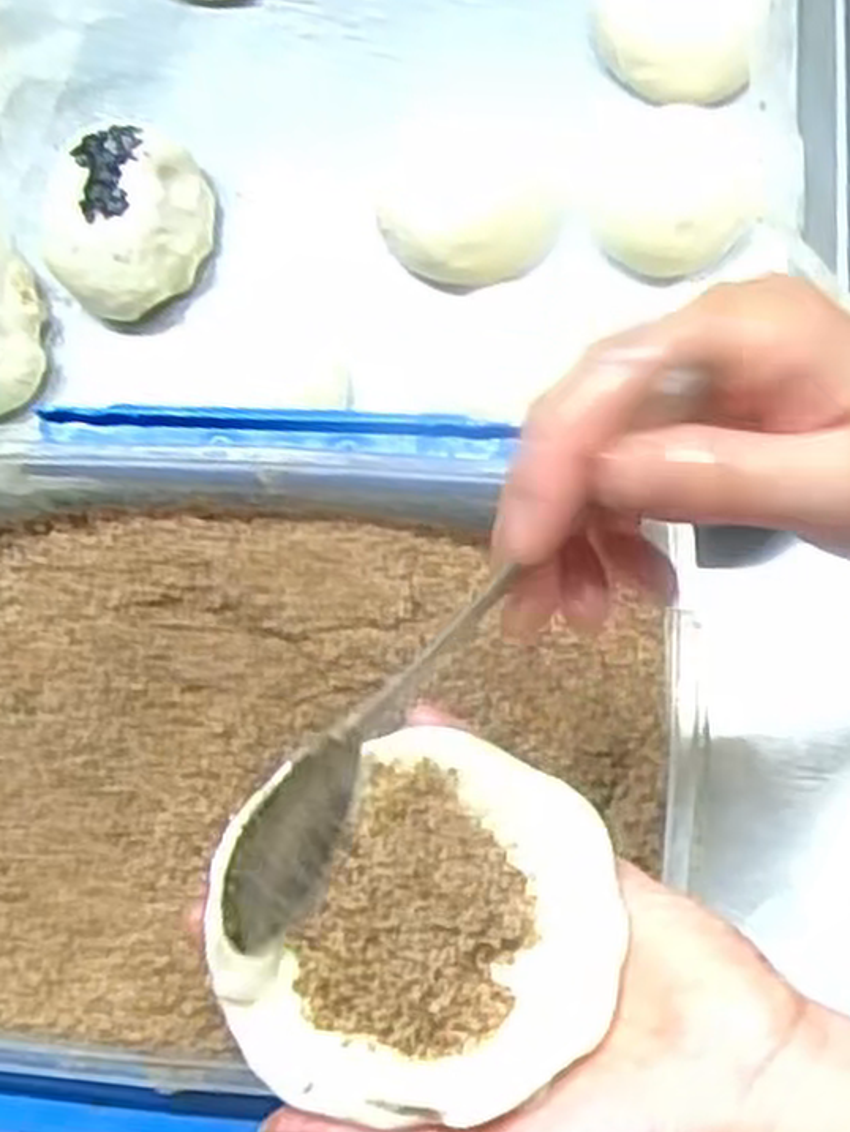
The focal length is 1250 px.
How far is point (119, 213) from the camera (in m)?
0.527
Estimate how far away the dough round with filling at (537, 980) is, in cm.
30.6
